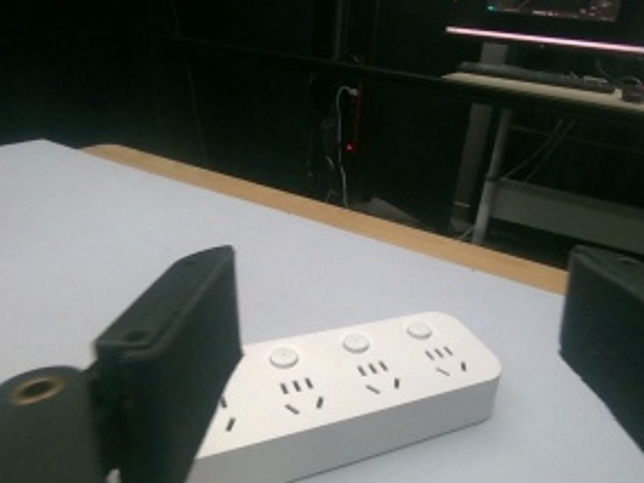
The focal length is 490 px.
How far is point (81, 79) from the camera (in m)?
1.304
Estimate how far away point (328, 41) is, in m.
1.792
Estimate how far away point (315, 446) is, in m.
0.223
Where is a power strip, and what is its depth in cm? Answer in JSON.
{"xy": [342, 395], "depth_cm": 23.8}
